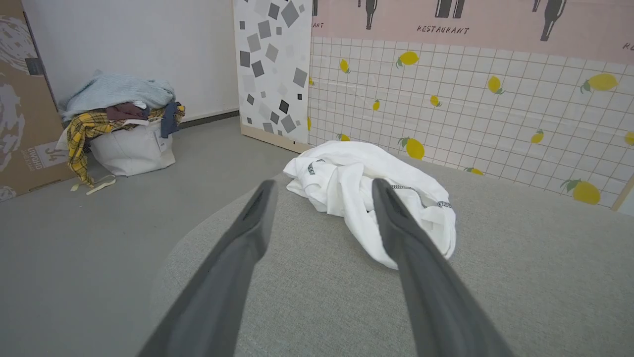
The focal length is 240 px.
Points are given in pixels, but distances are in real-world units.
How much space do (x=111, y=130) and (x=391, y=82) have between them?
1200 millimetres

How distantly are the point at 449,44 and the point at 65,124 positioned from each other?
161.8 centimetres

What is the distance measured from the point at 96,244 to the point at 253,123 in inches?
40.13

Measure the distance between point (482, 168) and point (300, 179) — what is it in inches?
34.35

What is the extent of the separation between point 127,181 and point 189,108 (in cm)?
75.2

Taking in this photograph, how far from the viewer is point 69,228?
843 millimetres

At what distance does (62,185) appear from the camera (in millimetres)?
1089

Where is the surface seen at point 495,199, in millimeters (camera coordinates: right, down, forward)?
(317, 51, 418)

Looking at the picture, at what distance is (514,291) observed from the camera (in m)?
0.256

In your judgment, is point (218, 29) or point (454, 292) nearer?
point (454, 292)

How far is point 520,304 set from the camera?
0.801 ft

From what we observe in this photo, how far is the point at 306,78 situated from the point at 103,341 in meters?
1.201

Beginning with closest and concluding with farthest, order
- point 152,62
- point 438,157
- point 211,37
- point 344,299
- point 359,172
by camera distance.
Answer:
point 344,299 < point 359,172 < point 438,157 < point 152,62 < point 211,37

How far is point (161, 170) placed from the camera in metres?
1.252

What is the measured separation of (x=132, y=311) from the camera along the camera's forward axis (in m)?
0.600

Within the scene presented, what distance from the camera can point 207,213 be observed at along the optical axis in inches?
37.53

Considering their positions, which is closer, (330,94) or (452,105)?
(452,105)

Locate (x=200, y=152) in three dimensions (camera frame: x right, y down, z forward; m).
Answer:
(-0.680, -0.107, 1.472)

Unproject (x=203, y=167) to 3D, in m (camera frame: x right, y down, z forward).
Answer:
(-0.587, -0.013, 1.299)

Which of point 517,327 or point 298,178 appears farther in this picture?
point 298,178

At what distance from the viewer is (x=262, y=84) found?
1.414 m

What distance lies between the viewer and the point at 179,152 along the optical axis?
144.8 cm

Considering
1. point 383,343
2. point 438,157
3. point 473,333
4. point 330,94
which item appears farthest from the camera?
point 330,94
